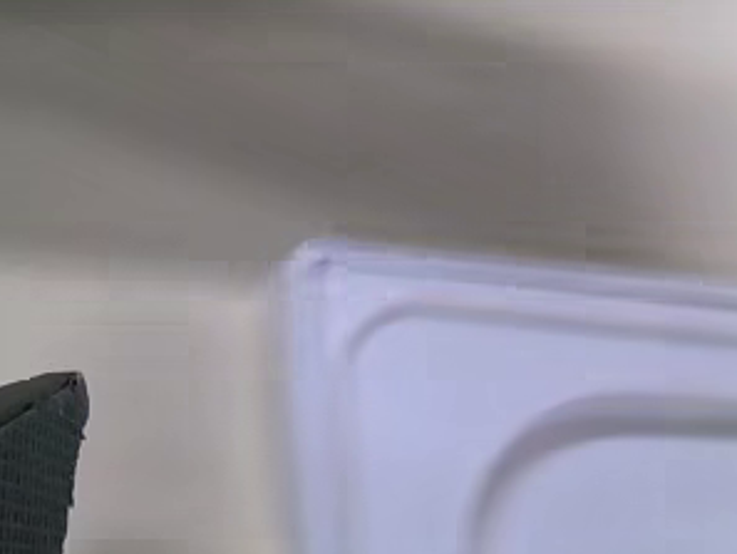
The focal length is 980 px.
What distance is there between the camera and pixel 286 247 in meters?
0.147

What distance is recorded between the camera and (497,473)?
138mm

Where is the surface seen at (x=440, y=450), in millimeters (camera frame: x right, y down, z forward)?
(10, 24, 136)

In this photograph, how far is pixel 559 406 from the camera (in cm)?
14.7

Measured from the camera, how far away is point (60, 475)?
3.60 inches

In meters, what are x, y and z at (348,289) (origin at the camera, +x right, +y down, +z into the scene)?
(-0.003, 0.002, 0.146)

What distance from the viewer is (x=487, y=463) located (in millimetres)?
138

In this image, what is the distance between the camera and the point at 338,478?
130mm

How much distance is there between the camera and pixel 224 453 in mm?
127

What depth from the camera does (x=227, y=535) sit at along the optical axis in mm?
122

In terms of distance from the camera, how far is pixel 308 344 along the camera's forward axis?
13.9cm

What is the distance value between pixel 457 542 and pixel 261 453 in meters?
0.029

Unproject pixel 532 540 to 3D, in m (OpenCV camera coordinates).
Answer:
(0.023, 0.037, 0.134)
